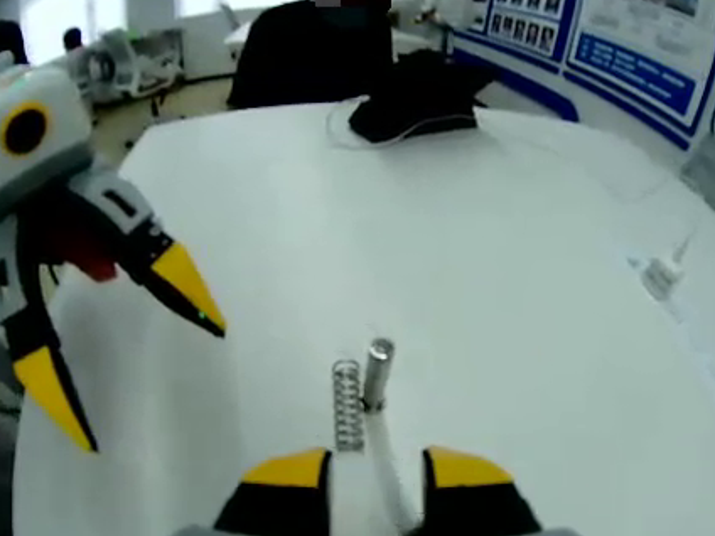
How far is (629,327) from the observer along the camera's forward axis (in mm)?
243

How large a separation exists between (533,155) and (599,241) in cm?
22.1

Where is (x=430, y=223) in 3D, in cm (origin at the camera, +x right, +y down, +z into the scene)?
(6.9, -4.3, 33.0)

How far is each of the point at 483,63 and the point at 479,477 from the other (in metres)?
3.881

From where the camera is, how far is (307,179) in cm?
38.0

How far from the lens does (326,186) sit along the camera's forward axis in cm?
36.9

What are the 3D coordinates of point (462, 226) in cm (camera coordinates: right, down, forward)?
(10.1, -4.0, 33.0)

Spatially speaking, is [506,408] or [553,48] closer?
[506,408]

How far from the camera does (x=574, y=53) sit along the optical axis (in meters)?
1.893

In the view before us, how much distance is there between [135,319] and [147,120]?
11.958 ft

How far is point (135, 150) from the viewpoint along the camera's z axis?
0.446 metres

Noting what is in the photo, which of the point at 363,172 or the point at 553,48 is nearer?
the point at 363,172

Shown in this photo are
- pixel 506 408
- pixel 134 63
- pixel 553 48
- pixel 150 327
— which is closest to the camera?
pixel 506 408

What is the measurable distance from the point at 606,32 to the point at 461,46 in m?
2.089

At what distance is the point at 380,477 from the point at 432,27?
243.2 cm

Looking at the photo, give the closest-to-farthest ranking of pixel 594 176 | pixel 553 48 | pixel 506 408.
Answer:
pixel 506 408 < pixel 594 176 < pixel 553 48

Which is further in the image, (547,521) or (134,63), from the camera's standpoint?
(134,63)

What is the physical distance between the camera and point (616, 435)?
0.563 ft

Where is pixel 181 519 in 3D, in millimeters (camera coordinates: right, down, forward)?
(-94, 128, 132)

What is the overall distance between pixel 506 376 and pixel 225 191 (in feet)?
1.053

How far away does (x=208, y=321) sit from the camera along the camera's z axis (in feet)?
0.491

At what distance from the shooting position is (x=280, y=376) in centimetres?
20.4

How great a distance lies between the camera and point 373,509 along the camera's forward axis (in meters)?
0.148
